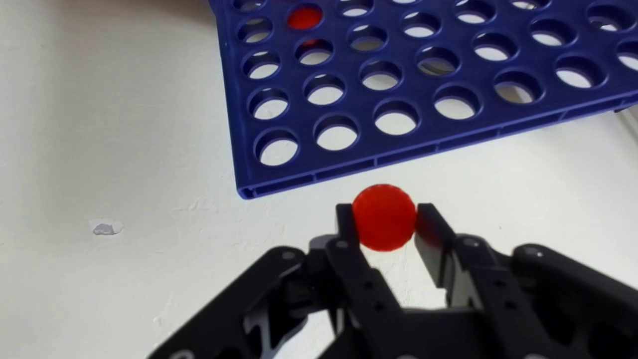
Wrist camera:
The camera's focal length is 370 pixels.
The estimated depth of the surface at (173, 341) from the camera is 8 centimetres.
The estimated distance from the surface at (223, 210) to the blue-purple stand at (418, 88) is 19 centimetres.
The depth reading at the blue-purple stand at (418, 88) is 21 centimetres.
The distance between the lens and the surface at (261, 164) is 20 centimetres.
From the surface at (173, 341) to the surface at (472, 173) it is 54 centimetres.
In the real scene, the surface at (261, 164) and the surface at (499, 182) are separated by 49 centimetres, point to point.
